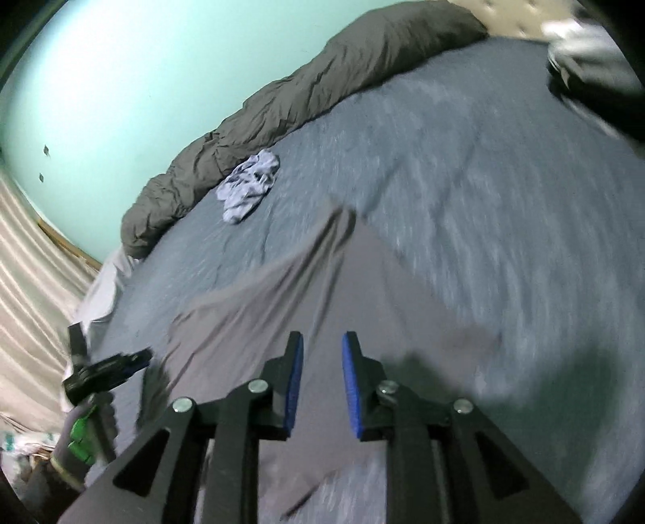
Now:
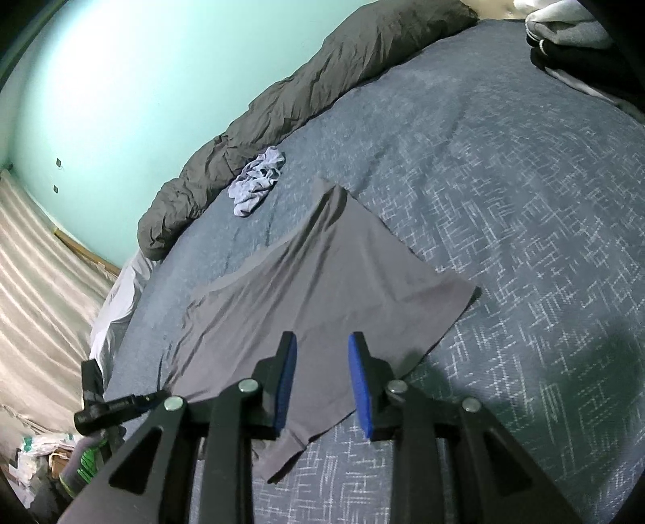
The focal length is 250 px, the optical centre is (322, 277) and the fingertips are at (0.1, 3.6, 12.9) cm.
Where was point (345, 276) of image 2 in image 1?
[358, 312]
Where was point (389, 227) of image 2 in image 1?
[405, 261]
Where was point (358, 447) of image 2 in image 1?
[376, 489]
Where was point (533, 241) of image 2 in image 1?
[553, 292]
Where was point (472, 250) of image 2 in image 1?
[493, 297]
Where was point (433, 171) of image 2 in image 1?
[451, 201]
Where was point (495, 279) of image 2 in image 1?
[515, 331]
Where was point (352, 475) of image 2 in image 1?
[371, 513]
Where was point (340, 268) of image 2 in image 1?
[351, 302]
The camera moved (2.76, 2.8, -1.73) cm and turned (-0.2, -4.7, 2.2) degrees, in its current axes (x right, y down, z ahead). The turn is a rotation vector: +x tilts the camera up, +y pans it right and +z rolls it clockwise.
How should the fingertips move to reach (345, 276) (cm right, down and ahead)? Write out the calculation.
In image 1: (358, 312)
Lens distortion: small
With the camera's turn undone = (358, 312) rotated by (0.2, 4.7, -2.2) degrees = (381, 310)
Shift in x = 381 - 345 = 36 px
Pixels from centre = 381 - 322 = 59 px
Depth = (focal length × move right - pixels from centre × move ahead) / shift = (250 × 2.76 - 59 × (-1.73)) / 36 = (690 - (-102.07)) / 36 = 792.07 / 36 = 22.0 cm
Right of the camera = (x - centre x) × depth / focal length = (345 - 322) × 22.0 / 250 = 2.0 cm
Down from the camera = (y - centre y) × depth / focal length = (276 - 277) × 22.0 / 250 = -0.1 cm
From the fingertips = (right, down, depth) - fingertips = (2.0, -0.1, 22.0) - (0.1, 3.6, 12.9) = (1.9, -3.7, 9.1) cm
Between the fingers? no
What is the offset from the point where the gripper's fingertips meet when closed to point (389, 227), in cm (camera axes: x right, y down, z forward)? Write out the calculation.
In image 1: (405, 261)
Lens distortion: small
With the camera's turn undone = (405, 261) rotated by (0.2, 4.7, -2.2) degrees = (428, 256)
Shift in x = 428 - 389 = 39 px
Pixels from centre = 428 - 322 = 106 px
Depth = (focal length × move right - pixels from centre × move ahead) / shift = (250 × 2.76 - 106 × (-1.73)) / 39 = (690 - (-183.38)) / 39 = 873.38 / 39 = 22.4 cm
Right of the camera ≈ 6.2 cm
Down from the camera ≈ -4.7 cm
From the fingertips = (right, down, depth) - fingertips = (6.2, -4.7, 22.4) - (0.1, 3.6, 12.9) = (6.1, -8.3, 9.5) cm
Between the fingers? no
